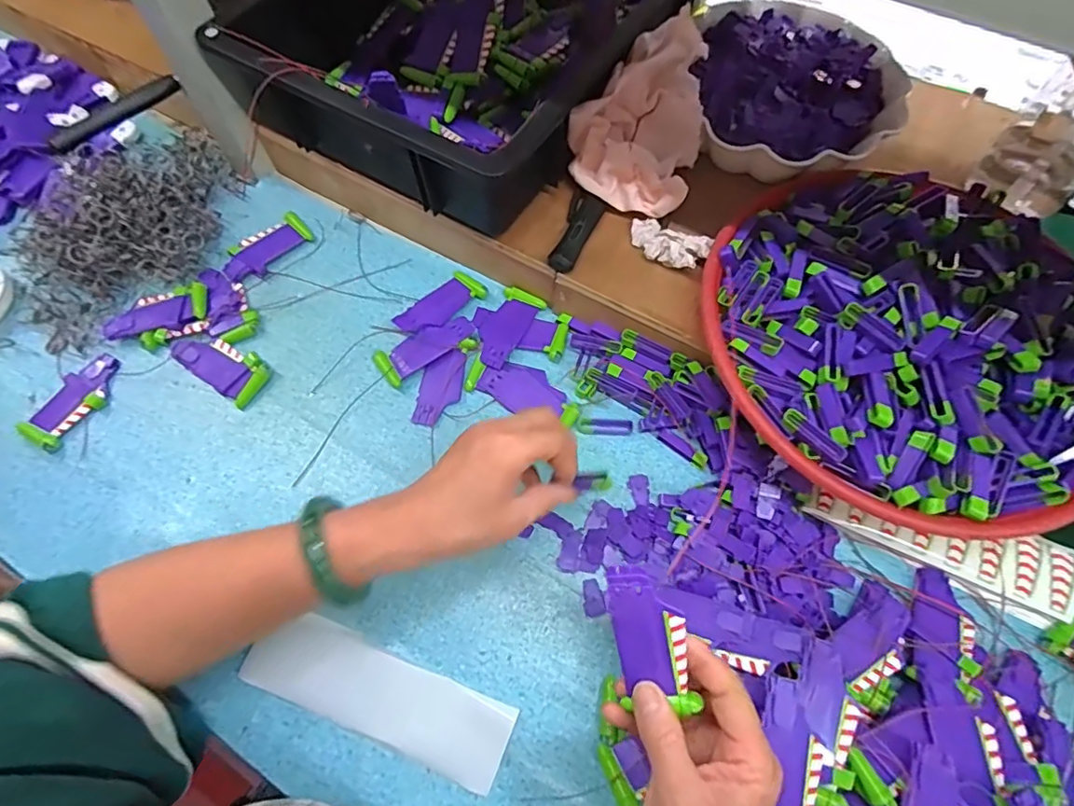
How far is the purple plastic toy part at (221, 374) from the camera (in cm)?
48.4
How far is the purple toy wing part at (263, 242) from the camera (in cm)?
53.7
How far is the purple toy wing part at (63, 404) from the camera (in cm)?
46.7
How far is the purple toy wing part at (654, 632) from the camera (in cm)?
28.8
